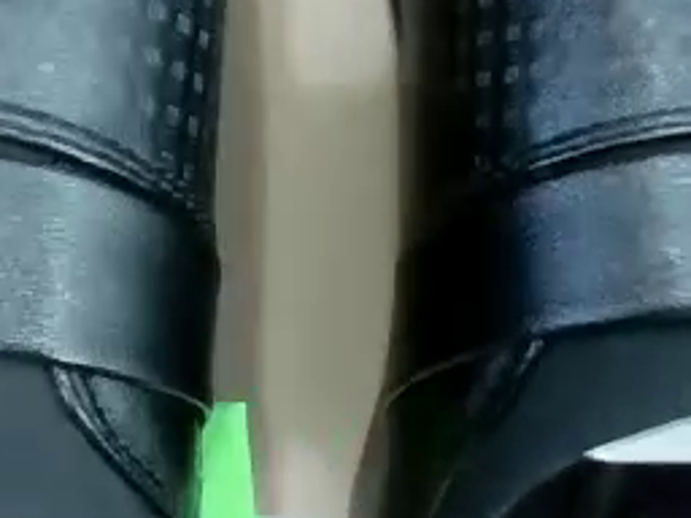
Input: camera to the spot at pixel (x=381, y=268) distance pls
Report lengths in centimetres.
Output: Roughly 21.3 cm.
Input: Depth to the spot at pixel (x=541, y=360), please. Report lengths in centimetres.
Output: Roughly 12.8 cm.
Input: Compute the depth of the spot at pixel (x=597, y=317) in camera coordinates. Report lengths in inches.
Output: Roughly 4.9 in.
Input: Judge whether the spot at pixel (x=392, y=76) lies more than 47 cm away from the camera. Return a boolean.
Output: False
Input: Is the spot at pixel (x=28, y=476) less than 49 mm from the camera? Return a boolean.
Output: False
